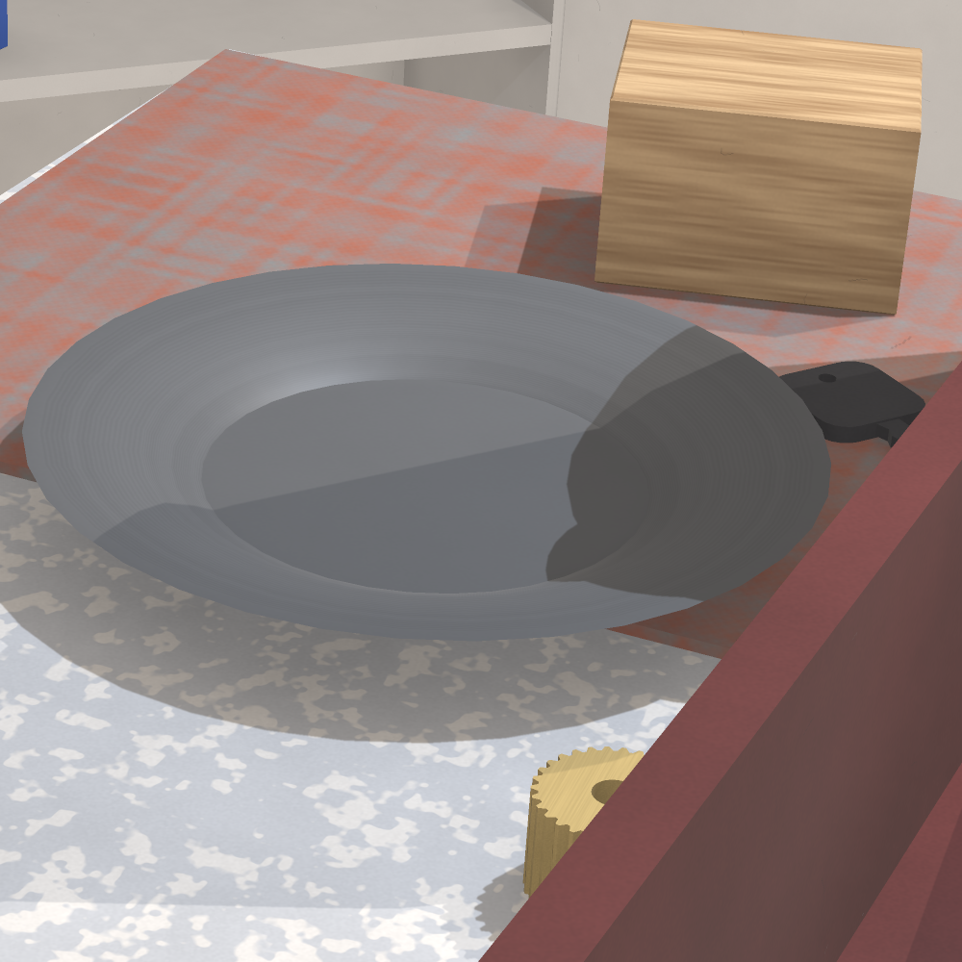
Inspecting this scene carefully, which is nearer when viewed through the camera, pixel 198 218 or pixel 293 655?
pixel 293 655

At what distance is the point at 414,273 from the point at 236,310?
41 millimetres

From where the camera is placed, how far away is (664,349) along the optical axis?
63.2cm

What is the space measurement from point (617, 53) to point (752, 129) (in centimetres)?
121.4

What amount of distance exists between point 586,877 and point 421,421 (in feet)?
0.860

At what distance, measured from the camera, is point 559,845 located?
1.567ft

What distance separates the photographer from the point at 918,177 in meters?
1.812

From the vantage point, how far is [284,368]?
2.058 feet

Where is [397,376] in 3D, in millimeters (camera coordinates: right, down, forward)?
(-17, -21, 633)

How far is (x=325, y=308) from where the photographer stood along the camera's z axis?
0.642m

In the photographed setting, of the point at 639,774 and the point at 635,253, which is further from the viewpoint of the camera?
the point at 635,253

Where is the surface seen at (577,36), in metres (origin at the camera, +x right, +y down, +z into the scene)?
(0.058, -0.268, 1.875)

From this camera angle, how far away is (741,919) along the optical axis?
40.9 centimetres

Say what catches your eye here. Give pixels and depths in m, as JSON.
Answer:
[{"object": "plate", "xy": [426, 452], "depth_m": 0.605}, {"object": "key", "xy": [855, 401], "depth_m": 0.637}]

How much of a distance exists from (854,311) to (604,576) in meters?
0.153

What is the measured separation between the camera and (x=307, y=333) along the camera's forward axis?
63.5 cm

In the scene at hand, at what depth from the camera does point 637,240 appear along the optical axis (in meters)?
0.683

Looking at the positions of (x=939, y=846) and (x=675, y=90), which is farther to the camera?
(x=675, y=90)
